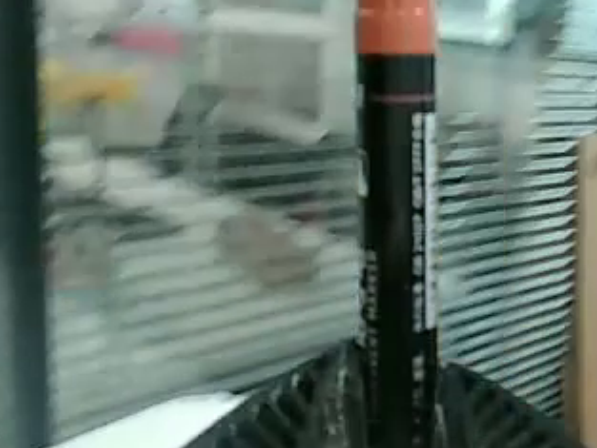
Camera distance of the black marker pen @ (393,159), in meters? 0.125
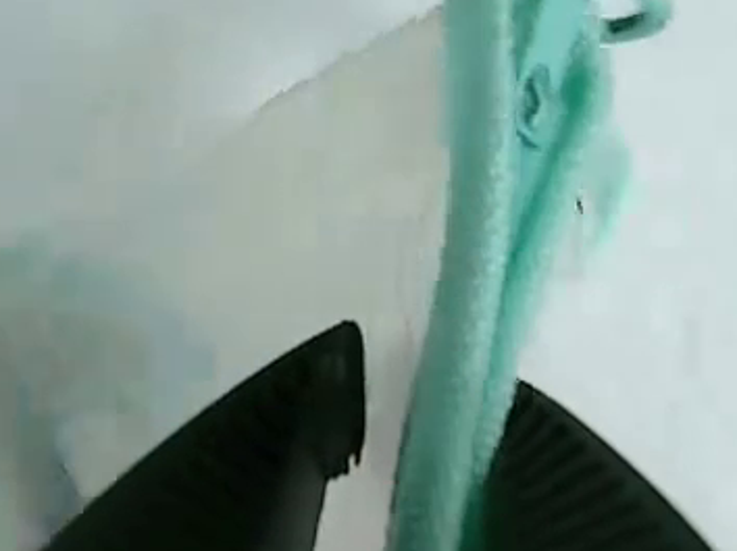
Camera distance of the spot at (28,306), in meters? 0.268
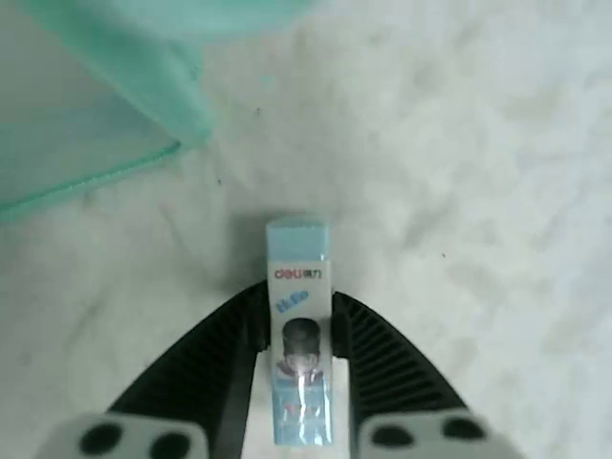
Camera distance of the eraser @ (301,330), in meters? 0.126
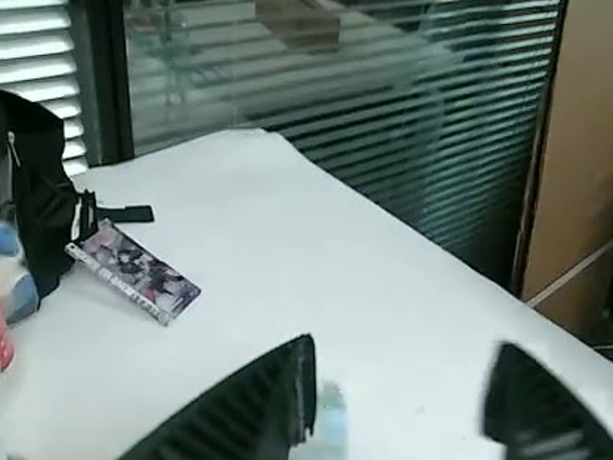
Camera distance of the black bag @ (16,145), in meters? 0.468
